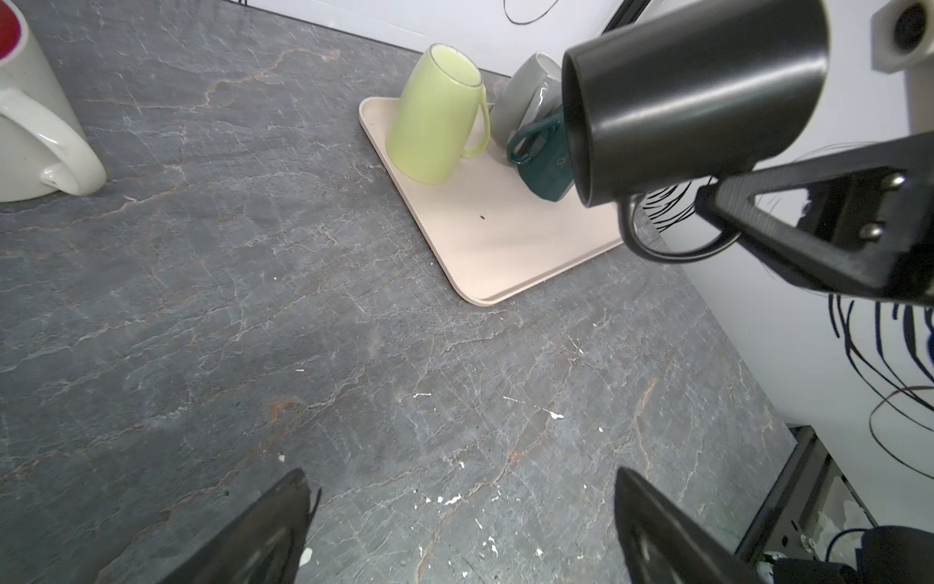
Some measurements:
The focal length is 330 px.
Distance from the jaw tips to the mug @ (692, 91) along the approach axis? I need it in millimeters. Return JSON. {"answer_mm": 107}
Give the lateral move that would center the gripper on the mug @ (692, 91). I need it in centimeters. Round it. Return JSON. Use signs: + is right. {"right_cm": 10}
